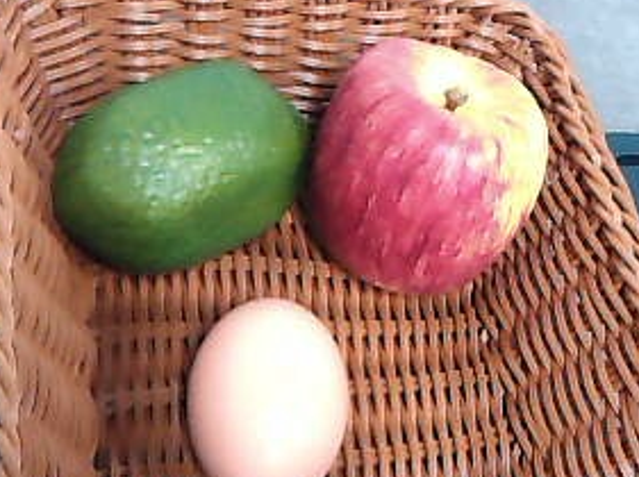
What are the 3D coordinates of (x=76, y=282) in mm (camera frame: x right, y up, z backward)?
(-70, -13, -302)

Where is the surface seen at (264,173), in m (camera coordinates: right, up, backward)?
(-0.016, 0.019, -0.302)

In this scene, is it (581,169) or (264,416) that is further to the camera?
(581,169)

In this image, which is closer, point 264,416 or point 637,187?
point 264,416

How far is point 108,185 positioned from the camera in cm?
28.5

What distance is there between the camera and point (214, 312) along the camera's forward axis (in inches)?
12.73

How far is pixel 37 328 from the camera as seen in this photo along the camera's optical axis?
0.264m

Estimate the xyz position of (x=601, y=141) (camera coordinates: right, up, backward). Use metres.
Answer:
(0.092, 0.031, -0.337)

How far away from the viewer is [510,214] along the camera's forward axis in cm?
30.8

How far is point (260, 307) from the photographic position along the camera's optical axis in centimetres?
28.5

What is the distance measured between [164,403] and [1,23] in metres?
0.117

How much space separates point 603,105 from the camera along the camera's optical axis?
1.471 ft

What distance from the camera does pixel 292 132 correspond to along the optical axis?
1.023 feet

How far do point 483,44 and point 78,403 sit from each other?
0.616 feet

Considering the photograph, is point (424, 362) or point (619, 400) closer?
point (619, 400)

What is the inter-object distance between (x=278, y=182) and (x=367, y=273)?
0.134 feet

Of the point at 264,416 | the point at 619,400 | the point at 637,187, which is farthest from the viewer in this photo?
the point at 637,187

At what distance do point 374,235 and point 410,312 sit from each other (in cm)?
4.3

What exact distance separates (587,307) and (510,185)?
0.155 feet

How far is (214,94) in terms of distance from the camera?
0.299 m

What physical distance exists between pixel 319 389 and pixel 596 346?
3.62 inches

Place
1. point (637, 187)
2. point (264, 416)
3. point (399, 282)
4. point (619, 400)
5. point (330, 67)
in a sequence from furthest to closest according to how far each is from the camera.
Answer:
point (637, 187) → point (330, 67) → point (399, 282) → point (619, 400) → point (264, 416)

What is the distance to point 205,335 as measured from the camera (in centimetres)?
31.7
